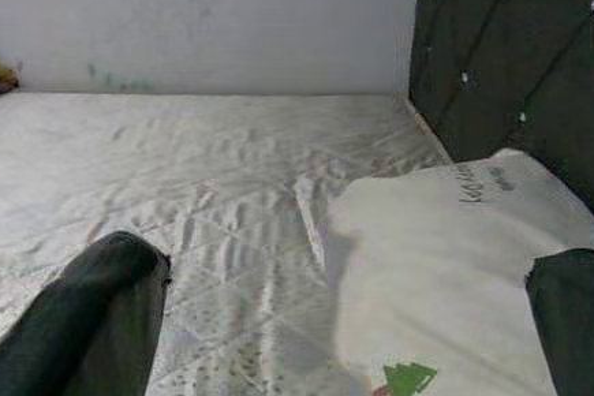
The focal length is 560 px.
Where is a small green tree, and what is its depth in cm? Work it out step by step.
Pixel: (406, 381)
Endpoints: (384, 389), (435, 371)
Span in pixels = √((435 − 384)² + (389 − 371)²) = 54 px
Physical span ≈ 4.5 cm
Depth = focal length × physical span / span in pixels = 560 × 4.5 / 54 = 46.7 cm
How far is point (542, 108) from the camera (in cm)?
75.0
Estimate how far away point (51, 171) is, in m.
1.041
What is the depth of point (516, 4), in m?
0.820
